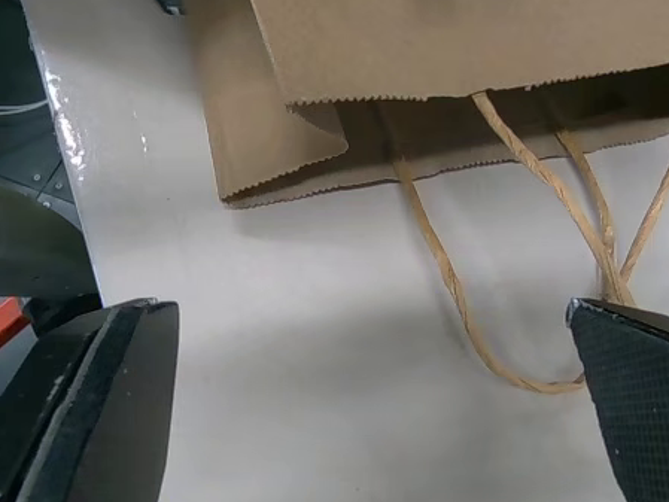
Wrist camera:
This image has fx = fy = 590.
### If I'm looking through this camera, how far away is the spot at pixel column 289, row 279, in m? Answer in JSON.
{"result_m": 0.190}

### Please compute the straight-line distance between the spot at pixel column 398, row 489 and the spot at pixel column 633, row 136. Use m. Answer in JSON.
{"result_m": 0.158}

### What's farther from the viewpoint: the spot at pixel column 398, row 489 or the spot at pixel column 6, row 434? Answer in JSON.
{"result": "spot at pixel column 398, row 489"}

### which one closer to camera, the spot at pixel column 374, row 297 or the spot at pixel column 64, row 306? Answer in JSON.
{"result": "spot at pixel column 374, row 297"}

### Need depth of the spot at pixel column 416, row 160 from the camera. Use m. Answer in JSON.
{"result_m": 0.210}

